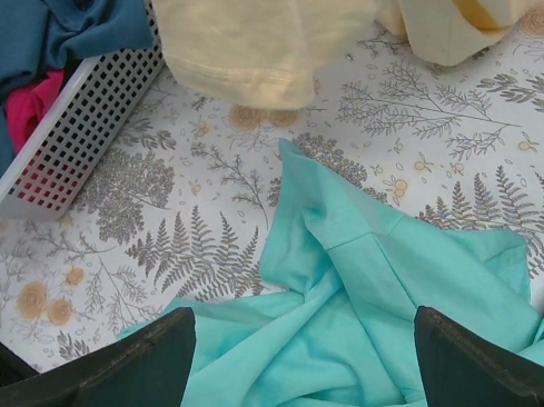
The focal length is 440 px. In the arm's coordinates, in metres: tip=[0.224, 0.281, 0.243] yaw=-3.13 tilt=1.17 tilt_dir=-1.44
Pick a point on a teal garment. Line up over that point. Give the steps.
Teal garment: pixel (304, 393)
Going straight down, the gripper lands at: (375, 355)
Error right in the picture ≈ -0.054 m
Error up in the picture ≈ -0.027 m
Picture right, in the arm's axes = (cos(yaw), sin(yaw)) = (cos(-3.13), sin(-3.13)) = (-1.000, -0.012)
Picture up, in the arm's axes = (-sin(yaw), cos(yaw)) = (0.012, -1.000)
Move = error right * picture right + error up * picture up = -0.054 * (-1.000, -0.012) + (-0.027) * (0.012, -1.000) = (0.054, 0.028) m
Goal = tip + move = (0.224, 0.281) + (0.054, 0.028) = (0.278, 0.309) m
Length of the move = sqrt(0.054^2 + 0.028^2) = 0.061 m
Lined up already (within 0.02 m)? 0.061 >= 0.02, so no
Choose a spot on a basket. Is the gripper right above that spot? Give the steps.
Basket: pixel (49, 170)
Going straight down, the gripper lands at: (375, 355)
Error right in the picture ≈ -0.297 m
Error up in the picture ≈ 0.173 m
Picture right, in the arm's axes = (cos(yaw), sin(yaw)) = (cos(-3.13), sin(-3.13)) = (-1.000, -0.012)
Picture up, in the arm's axes = (-sin(yaw), cos(yaw)) = (0.012, -1.000)
Move = error right * picture right + error up * picture up = -0.297 * (-1.000, -0.012) + 0.173 * (0.012, -1.000) = (0.299, -0.169) m
Goal = tip + move = (0.224, 0.281) + (0.299, -0.169) = (0.523, 0.112) m
Length of the move = sqrt(0.299^2 + (-0.169)^2) = 0.343 m
Lined up (within 0.02 m)? 0.343 >= 0.02, so no
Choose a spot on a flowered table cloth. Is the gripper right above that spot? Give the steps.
Flowered table cloth: pixel (516, 139)
Going straight down, the gripper lands at: (375, 355)
Error right in the picture ≈ 0.125 m
Error up in the picture ≈ 0.182 m
Picture right, in the arm's axes = (cos(yaw), sin(yaw)) = (cos(-3.13), sin(-3.13)) = (-1.000, -0.012)
Picture up, in the arm's axes = (-sin(yaw), cos(yaw)) = (0.012, -1.000)
Move = error right * picture right + error up * picture up = 0.125 * (-1.000, -0.012) + 0.182 * (0.012, -1.000) = (-0.123, -0.183) m
Goal = tip + move = (0.224, 0.281) + (-0.123, -0.183) = (0.101, 0.098) m
Length of the move = sqrt((-0.123)^2 + (-0.183)^2) = 0.220 m
Lined up (within 0.02 m)? 0.220 >= 0.02, so no
